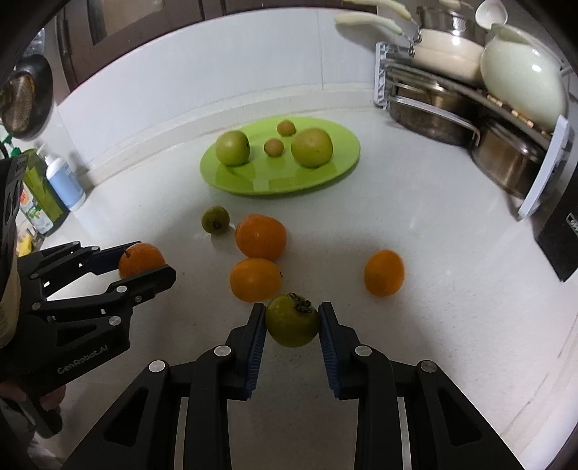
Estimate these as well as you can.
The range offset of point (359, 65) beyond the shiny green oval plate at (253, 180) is 10.5 centimeters.
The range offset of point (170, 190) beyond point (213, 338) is 13.2 centimeters.
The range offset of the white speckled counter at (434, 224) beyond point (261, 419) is 8.6 centimeters.
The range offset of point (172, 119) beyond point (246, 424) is 24.8 centimeters.
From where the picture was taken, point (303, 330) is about 10.2 centimeters away.
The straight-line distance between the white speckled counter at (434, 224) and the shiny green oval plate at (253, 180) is 20.8 centimeters.
